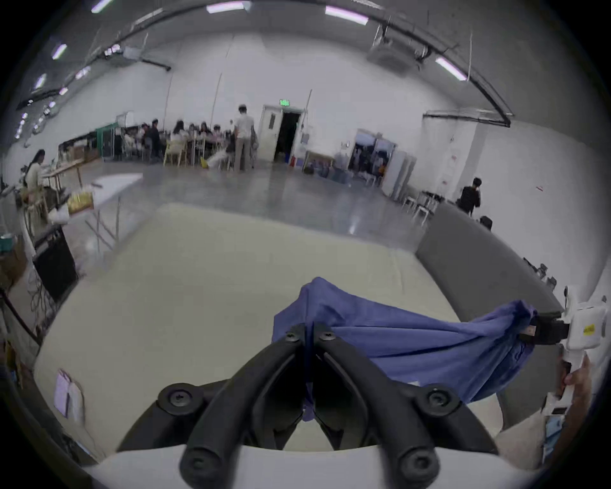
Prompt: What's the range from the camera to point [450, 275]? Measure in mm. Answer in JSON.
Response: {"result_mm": 939}

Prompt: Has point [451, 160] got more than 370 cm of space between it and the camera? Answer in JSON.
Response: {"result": true}

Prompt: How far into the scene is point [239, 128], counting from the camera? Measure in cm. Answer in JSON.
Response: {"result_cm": 341.9}

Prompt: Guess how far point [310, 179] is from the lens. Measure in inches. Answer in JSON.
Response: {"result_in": 217.0}

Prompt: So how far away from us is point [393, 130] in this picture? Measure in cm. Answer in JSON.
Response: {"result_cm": 517.5}

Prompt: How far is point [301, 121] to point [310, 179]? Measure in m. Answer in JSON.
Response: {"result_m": 2.111}

